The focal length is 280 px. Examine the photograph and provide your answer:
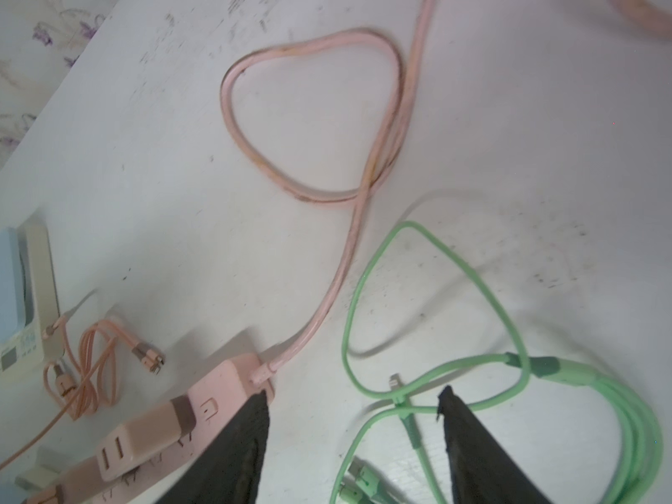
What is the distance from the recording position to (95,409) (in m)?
0.340

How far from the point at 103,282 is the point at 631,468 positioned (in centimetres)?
47.1

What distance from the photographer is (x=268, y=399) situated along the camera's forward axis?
0.227 meters

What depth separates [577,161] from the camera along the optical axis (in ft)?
0.474

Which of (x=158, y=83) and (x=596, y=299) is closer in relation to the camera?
(x=596, y=299)

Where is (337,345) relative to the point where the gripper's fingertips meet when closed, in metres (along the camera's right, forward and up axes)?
(-0.004, 0.110, -0.013)

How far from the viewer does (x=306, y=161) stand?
222 millimetres

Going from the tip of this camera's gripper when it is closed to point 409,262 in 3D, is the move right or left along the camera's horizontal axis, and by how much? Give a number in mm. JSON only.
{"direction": "right", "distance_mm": 43}

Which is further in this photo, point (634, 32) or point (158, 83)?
point (158, 83)

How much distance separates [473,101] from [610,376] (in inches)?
6.24

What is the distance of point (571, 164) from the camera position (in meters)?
0.145

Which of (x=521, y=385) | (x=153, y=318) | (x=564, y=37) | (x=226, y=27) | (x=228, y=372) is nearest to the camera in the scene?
(x=521, y=385)

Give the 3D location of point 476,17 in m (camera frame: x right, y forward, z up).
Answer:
(0.088, 0.170, 0.136)

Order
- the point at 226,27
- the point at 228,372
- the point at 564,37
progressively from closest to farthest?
the point at 564,37
the point at 228,372
the point at 226,27

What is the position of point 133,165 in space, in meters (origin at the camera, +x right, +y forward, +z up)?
(-0.224, 0.326, 0.090)

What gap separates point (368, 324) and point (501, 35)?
0.187 metres

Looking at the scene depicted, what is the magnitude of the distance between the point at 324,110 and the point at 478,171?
12.1 centimetres

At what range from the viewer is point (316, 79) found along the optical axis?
221 mm

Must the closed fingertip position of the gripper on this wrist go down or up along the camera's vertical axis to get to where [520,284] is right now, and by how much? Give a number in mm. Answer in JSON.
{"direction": "up", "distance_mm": 33}

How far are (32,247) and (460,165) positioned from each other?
52.2 centimetres

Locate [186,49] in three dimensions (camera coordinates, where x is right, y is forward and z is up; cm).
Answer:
(-15.1, 29.5, 19.2)

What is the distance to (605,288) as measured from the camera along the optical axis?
0.450 ft

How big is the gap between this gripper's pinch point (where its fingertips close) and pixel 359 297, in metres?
0.106

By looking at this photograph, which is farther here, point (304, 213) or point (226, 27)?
point (226, 27)

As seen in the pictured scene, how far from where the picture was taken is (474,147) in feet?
0.550

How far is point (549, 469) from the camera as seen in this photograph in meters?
0.146

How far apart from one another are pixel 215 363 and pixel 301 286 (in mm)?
112
